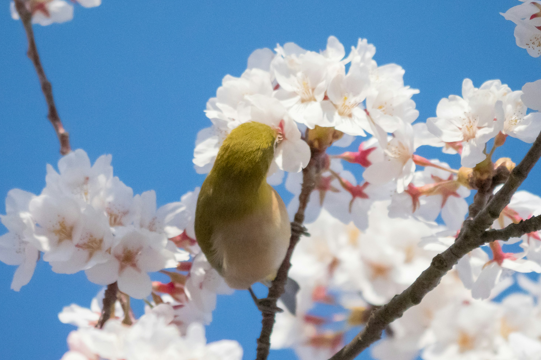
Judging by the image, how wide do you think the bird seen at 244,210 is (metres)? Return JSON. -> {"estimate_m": 0.044}
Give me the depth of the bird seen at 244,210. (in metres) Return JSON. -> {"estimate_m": 0.419}
